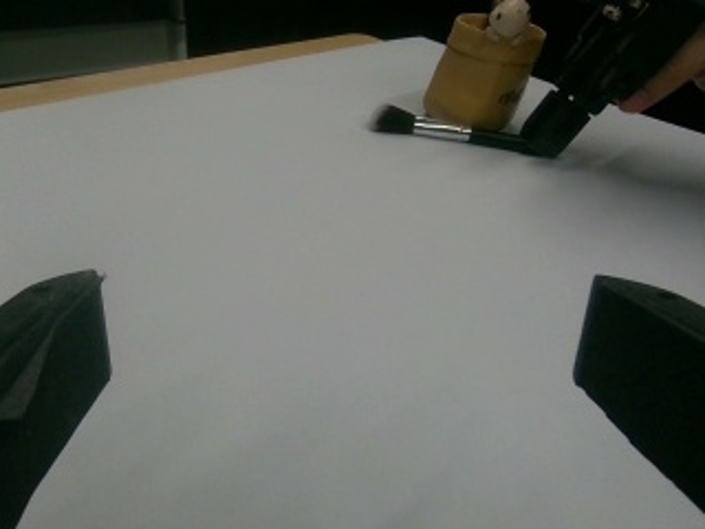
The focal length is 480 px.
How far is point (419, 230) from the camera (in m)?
0.291
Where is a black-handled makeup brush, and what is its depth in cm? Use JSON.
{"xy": [452, 131], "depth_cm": 38.7}
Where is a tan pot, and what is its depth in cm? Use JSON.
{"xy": [485, 73], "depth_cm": 37.1}
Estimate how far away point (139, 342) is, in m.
0.202
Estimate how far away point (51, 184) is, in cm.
28.7
